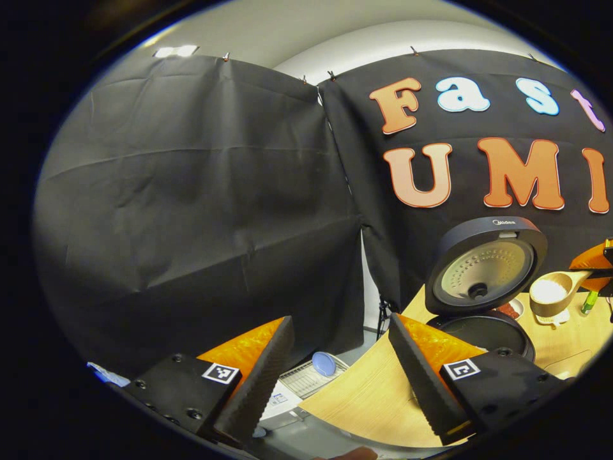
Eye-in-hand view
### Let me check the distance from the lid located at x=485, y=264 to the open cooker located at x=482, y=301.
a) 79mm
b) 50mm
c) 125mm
c

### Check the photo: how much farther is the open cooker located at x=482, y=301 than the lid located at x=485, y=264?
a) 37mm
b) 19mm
a

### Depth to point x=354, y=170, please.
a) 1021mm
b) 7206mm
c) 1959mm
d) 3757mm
a

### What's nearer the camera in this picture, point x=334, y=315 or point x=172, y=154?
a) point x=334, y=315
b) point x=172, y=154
b

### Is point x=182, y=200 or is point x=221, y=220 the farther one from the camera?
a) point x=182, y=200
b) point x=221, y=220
b

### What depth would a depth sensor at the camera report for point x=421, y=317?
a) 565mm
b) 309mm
a

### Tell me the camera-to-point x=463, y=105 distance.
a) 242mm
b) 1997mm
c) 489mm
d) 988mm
c

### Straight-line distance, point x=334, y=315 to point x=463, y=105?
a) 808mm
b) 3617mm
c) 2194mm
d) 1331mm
d

